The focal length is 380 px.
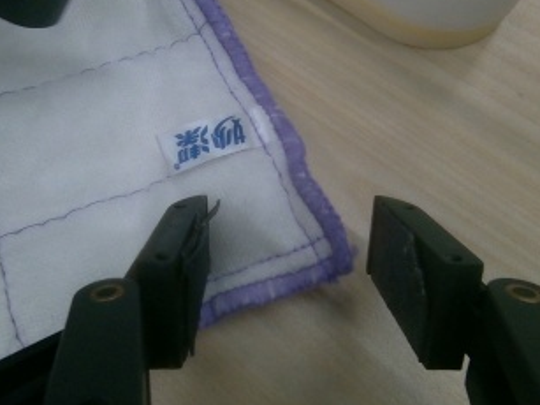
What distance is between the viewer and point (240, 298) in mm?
113

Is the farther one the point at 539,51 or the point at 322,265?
the point at 539,51

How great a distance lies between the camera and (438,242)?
7.4 cm

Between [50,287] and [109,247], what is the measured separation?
24 mm

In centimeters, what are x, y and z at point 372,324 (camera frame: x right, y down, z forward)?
(3.0, 3.6, 11.4)

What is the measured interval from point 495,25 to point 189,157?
12.2cm

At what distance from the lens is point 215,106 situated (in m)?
0.12

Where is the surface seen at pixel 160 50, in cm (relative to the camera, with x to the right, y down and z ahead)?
(-4.1, -5.7, 14.0)

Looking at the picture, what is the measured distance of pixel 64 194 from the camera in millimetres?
124

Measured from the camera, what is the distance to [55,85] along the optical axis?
0.447 ft

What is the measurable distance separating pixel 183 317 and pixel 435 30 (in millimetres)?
127

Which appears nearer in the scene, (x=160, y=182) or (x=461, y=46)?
(x=160, y=182)

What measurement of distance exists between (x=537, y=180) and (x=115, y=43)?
15.7cm

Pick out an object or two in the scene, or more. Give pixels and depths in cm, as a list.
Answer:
- cloth (58, 180): 12.5 cm
- small label (210, 141): 11.2 cm

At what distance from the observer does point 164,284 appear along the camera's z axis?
67mm

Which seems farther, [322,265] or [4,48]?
[4,48]

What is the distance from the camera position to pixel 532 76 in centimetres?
14.3

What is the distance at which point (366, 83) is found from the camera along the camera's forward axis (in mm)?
140
